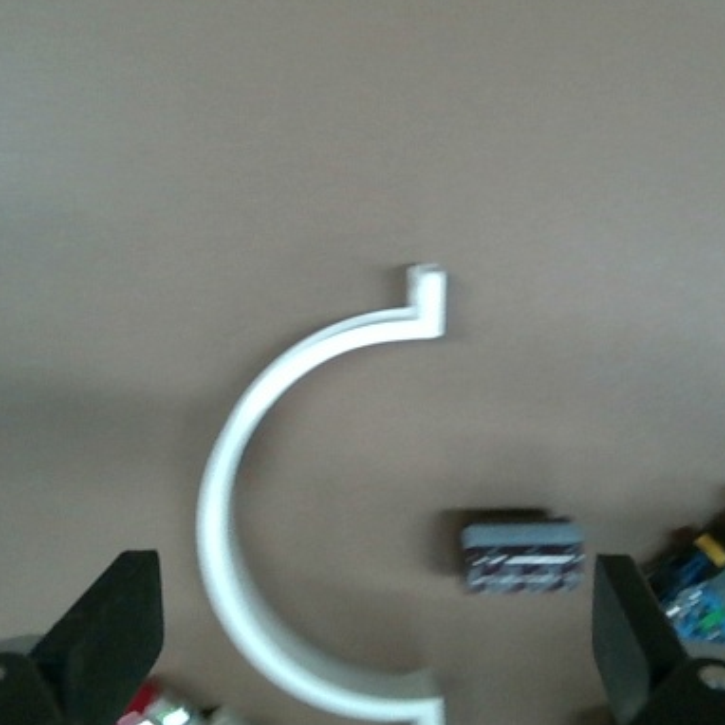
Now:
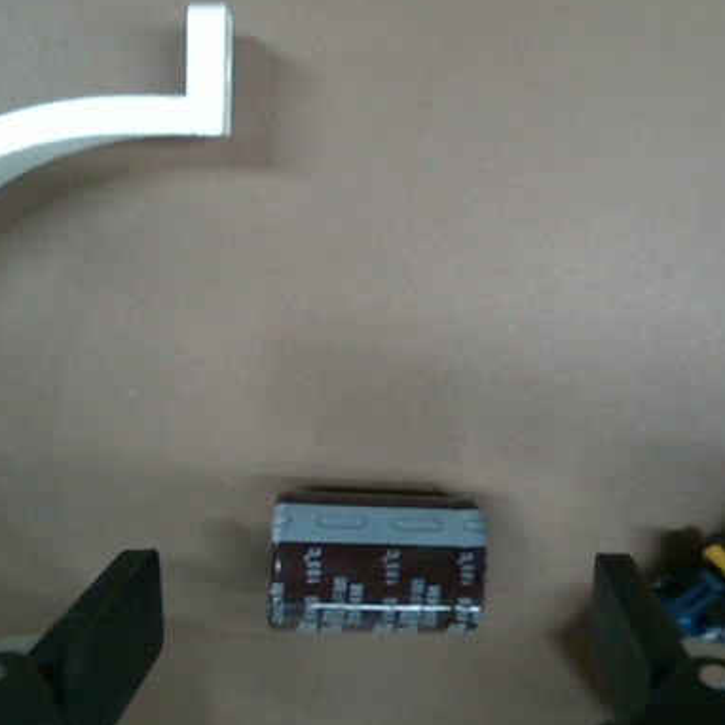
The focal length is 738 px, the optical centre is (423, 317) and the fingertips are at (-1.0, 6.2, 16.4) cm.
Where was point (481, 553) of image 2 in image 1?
[577, 546]
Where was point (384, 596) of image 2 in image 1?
[525, 574]
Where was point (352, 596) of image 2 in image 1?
[508, 574]
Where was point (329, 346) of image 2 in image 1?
[486, 434]
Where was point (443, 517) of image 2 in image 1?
[555, 527]
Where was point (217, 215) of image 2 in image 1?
[425, 367]
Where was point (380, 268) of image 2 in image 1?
[512, 388]
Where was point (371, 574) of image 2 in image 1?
[518, 561]
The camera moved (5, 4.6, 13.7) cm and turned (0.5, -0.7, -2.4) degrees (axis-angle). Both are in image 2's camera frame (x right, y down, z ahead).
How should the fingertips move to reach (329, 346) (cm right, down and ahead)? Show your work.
In image 1: (486, 434)
Lens distortion: small
Without the rotation = (486, 434) rotated by (-0.5, 0.7, 2.4) degrees = (490, 443)
Parallax in x = 490 - 329 = 161 px
Pixels from centre = 490 - 423 = 67 px
Depth = (focal length * move right - pixels from centre * move ahead) / parallax = (738 * 5 - 67 * 13.7) / 161 = (3690 - 917.9) / 161 = 2772.1 / 161 = 17.2 cm
Right of the camera = (x - centre x) * depth / focal length = (329 - 423) * 17.2 / 738 = -2.2 cm
Down from the camera = (y - centre y) * depth / focal length = (346 - 317) * 17.2 / 738 = 0.7 cm
Offset = (right, down, depth) - fingertips = (-2.2, 0.7, 17.2) - (-1.0, 6.2, 16.4) = (-1.2, -5.5, 0.8) cm
Is that point where the fingertips would close? no
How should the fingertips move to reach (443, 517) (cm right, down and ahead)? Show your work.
In image 1: (555, 527)
Lens distortion: small
Without the rotation = (555, 527) rotated by (-0.5, 0.7, 2.4) degrees = (556, 540)
Parallax in x = 556 - 443 = 113 px
Pixels from centre = 556 - 423 = 133 px
Depth = (focal length * move right - pixels from centre * move ahead) / parallax = (738 * 5 - 133 * 13.7) / 113 = (3690 - 1822.1) / 113 = 1867.9 / 113 = 16.5 cm
Right of the camera = (x - centre x) * depth / focal length = (443 - 423) * 16.5 / 738 = 0.4 cm
Down from the camera = (y - centre y) * depth / focal length = (517 - 317) * 16.5 / 738 = 4.5 cm
Offset = (right, down, depth) - fingertips = (0.4, 4.5, 16.5) - (-1.0, 6.2, 16.4) = (1.4, -1.7, 0.1) cm
Is that point where the fingertips would close? maybe
